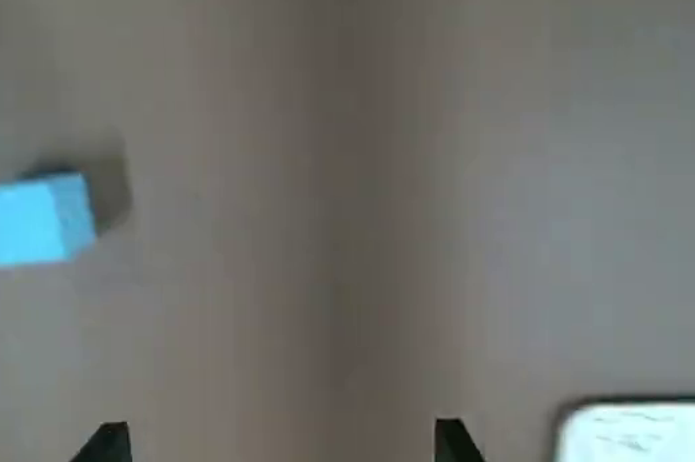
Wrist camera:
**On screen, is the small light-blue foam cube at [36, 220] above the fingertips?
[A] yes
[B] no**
A

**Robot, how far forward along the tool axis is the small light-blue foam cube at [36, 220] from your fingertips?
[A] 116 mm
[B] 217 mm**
B

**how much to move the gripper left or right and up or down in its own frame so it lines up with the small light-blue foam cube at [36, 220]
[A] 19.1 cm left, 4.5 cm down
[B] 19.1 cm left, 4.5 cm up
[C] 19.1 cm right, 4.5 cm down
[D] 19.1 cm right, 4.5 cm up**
B

